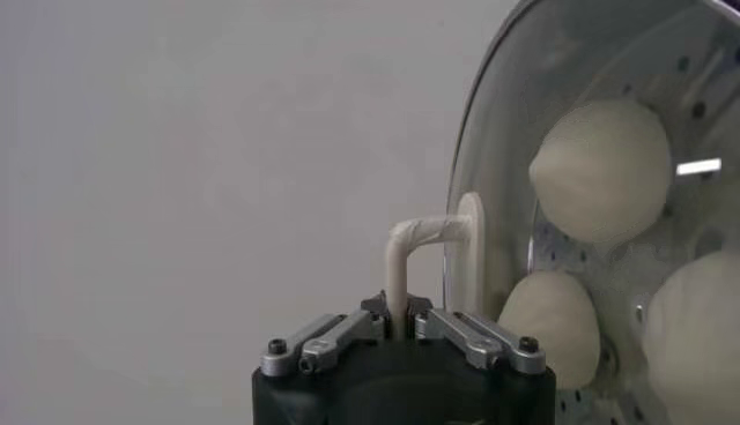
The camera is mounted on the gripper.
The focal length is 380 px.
Q1. Estimate the camera's range to the spot at column 76, row 308. In meters, please. Tell me briefly.
A1. About 0.457 metres.

Q2. Please report the distance between the lens and the spot at column 135, row 81. In meters, please. Tell me briefly.
A2. Somewhere near 0.489 metres.

Q3. Now find how far the spot at column 76, row 308 is from the spot at column 280, row 222. In meters, please. Tell me briefly.
A3. Approximately 0.266 metres.

Q4. What is the depth value of the spot at column 198, row 171? In meters, please. Tell me briefly.
A4. Looks like 0.483 metres.

Q5. please estimate depth for the spot at column 101, row 51
In meters, please. Tell me briefly.
A5. I'd say 0.490 metres.

Q6. Report the depth value at the spot at column 280, row 222. In meters, please. Tell me briefly.
A6. 0.482 metres, roughly.

